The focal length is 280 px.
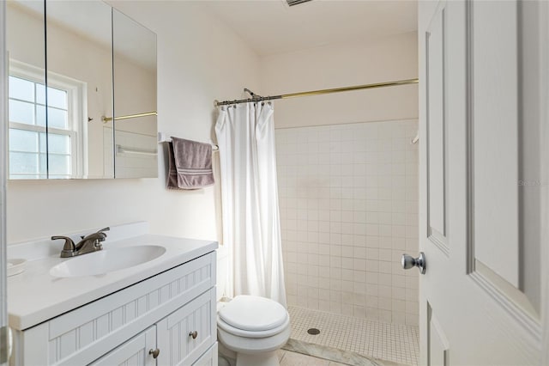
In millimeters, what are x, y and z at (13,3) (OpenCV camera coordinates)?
(-956, -655, 1034)

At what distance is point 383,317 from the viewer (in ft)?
8.14

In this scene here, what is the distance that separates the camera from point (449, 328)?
23.4 inches

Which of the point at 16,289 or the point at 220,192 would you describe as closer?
the point at 16,289

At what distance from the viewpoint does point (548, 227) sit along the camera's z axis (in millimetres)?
266

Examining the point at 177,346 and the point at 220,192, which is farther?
the point at 220,192

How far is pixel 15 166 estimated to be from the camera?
1027 millimetres

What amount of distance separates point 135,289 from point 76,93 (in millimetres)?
904

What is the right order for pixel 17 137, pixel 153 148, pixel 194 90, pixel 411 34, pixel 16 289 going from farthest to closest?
pixel 411 34
pixel 194 90
pixel 153 148
pixel 17 137
pixel 16 289

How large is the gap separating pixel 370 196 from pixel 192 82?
1722 millimetres

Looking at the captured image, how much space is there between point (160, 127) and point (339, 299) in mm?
2124

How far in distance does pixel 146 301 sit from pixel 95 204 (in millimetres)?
600

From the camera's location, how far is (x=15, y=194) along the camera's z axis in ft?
3.41

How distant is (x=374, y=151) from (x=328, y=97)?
674 millimetres

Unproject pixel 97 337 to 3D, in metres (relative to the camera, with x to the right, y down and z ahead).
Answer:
(-0.52, 0.45, 0.82)

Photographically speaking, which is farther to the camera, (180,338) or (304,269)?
(304,269)

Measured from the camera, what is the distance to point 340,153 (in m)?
2.60

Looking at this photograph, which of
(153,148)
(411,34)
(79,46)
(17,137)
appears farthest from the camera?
(411,34)

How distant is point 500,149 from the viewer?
37 centimetres

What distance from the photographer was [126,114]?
4.87 feet

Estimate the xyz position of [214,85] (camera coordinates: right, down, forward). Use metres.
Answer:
(-0.47, -0.76, 2.21)

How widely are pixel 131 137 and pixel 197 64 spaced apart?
2.64 ft

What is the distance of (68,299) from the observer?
29.4 inches
